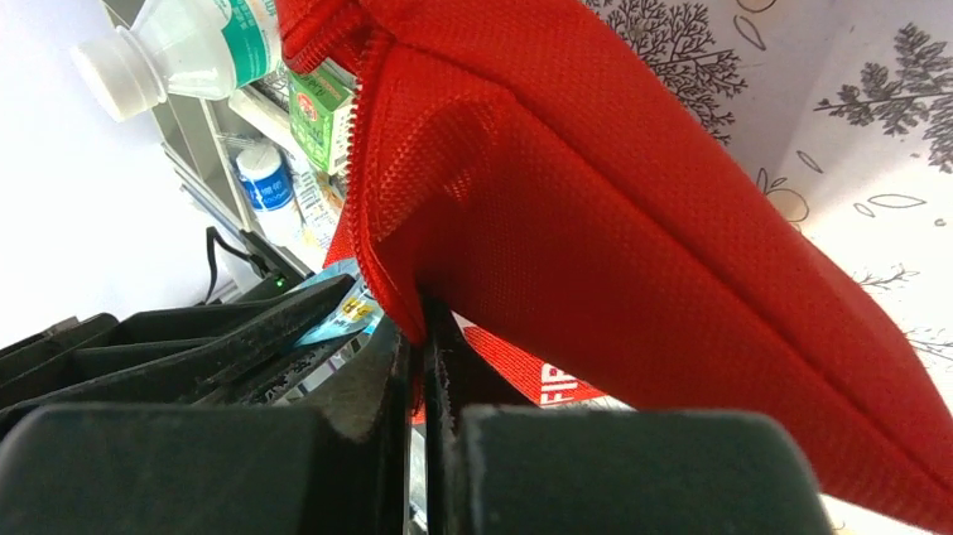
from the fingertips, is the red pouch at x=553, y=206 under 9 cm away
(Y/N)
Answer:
Y.
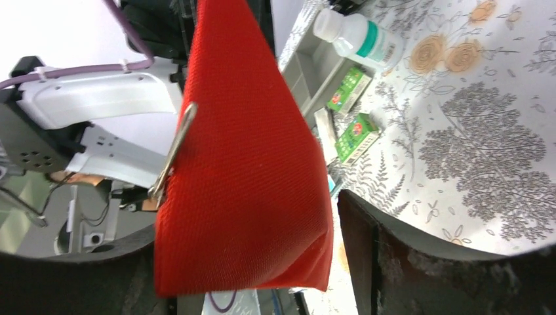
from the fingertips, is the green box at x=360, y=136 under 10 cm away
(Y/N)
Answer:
N.
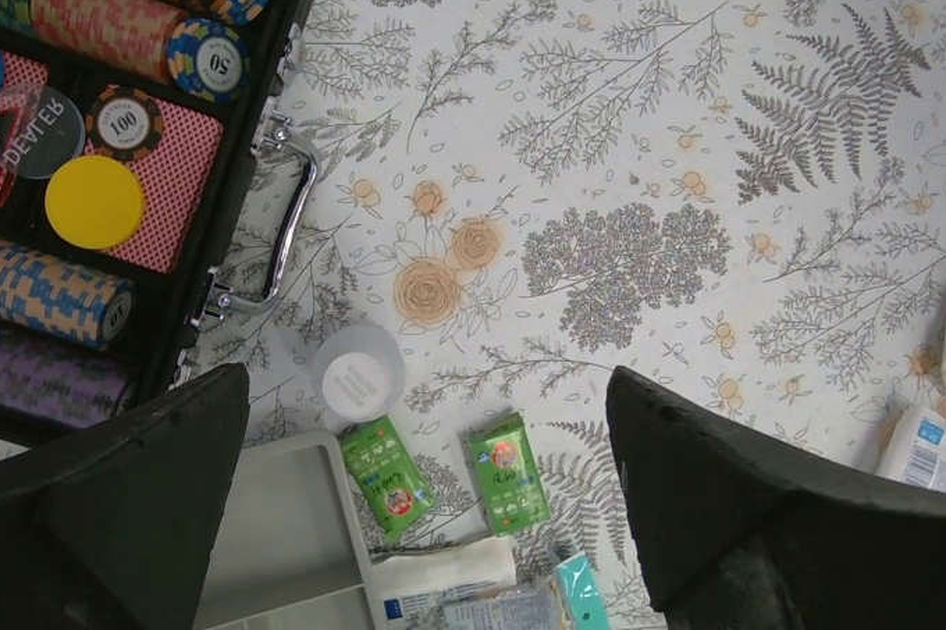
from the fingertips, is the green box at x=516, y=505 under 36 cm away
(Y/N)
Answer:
Y.
